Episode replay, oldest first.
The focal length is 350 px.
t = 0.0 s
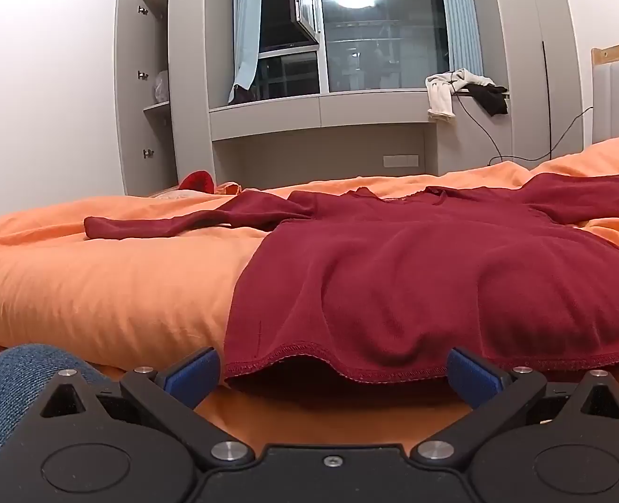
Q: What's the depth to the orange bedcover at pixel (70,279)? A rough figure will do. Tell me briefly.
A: Roughly 0.30 metres.
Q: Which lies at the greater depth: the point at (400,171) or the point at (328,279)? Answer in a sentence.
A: That would be the point at (400,171).
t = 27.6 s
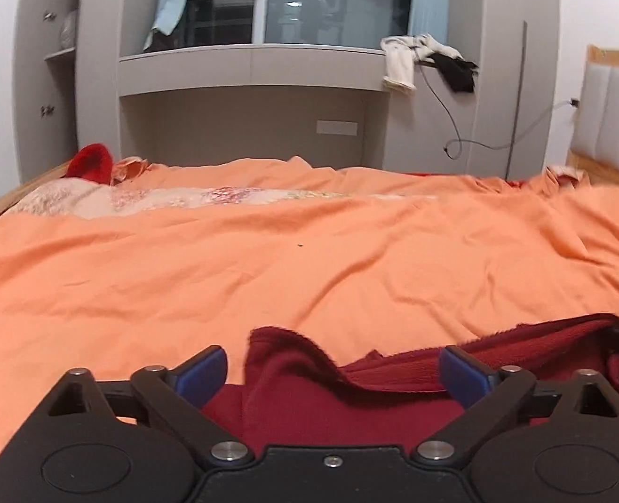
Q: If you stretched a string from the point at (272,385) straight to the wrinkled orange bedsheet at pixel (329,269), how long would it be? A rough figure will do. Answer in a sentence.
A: They're about 0.19 metres apart.
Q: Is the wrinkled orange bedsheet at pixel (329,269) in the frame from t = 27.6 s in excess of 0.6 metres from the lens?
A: no
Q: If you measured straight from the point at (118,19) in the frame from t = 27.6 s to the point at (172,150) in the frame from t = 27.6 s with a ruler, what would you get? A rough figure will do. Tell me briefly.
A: Estimated: 0.98 metres.
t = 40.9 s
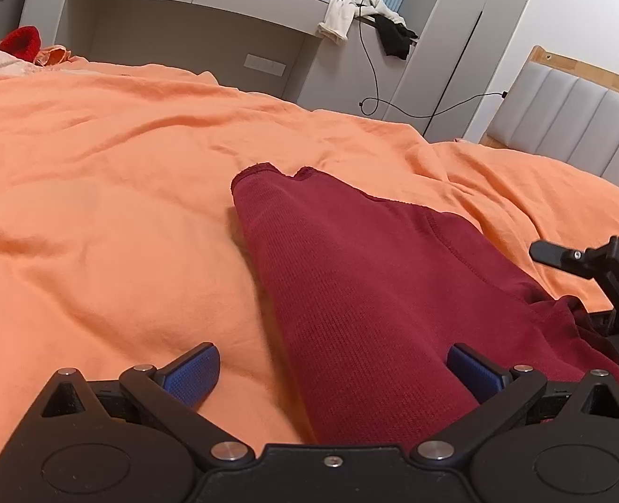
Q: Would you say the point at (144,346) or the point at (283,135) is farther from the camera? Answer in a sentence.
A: The point at (283,135) lies farther out.
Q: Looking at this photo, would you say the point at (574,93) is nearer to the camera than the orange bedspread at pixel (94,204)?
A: no
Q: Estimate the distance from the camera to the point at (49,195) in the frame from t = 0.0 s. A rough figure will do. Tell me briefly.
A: Roughly 1.44 metres from the viewpoint.
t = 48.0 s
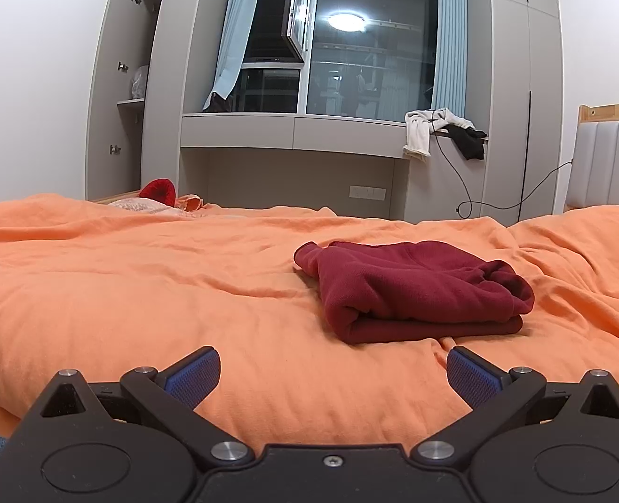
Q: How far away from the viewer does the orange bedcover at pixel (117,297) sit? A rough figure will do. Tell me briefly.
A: Looks like 0.29 metres.
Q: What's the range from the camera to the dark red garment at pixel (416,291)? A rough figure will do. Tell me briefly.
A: Maybe 0.29 metres.
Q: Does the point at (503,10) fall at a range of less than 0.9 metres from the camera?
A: no
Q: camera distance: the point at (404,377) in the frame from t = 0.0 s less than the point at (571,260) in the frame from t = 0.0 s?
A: yes
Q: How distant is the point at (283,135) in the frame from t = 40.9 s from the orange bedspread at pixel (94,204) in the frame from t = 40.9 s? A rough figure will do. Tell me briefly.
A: About 0.26 metres.
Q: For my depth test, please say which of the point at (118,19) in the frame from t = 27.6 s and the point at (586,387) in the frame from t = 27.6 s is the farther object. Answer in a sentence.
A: The point at (118,19) in the frame from t = 27.6 s, it's more distant.
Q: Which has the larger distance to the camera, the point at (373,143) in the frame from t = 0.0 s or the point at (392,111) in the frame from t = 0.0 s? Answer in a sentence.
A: The point at (373,143) in the frame from t = 0.0 s is the farther one.
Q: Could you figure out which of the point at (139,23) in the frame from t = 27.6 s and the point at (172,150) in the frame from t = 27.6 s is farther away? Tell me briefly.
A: the point at (172,150) in the frame from t = 27.6 s
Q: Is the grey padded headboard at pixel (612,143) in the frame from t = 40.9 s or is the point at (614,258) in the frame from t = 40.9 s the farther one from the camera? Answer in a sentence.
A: The grey padded headboard at pixel (612,143) in the frame from t = 40.9 s, it's more distant.
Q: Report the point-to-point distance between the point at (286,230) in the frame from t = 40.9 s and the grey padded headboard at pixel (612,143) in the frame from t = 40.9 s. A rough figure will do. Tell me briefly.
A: About 1.27 metres.
